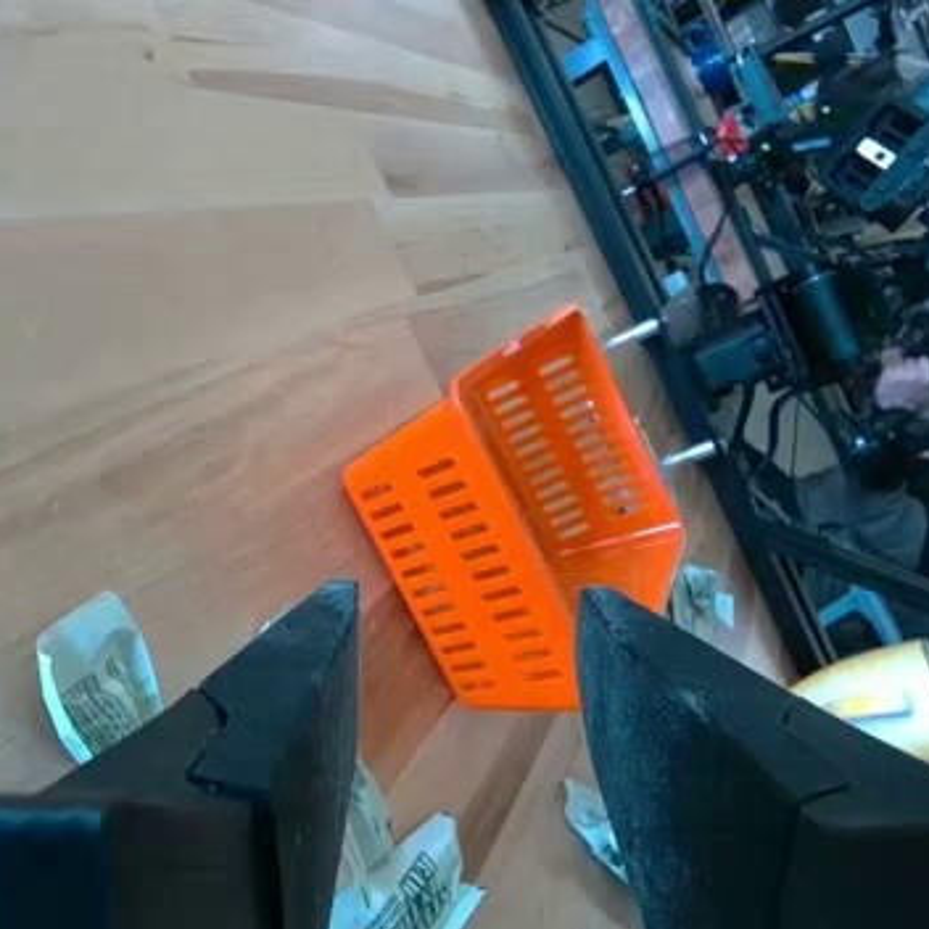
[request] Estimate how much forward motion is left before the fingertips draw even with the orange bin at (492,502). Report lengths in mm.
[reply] 129 mm.
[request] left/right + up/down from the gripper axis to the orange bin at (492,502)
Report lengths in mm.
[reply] Right: 15 mm; down: 32 mm.
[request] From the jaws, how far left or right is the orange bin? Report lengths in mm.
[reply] Right: 15 mm.
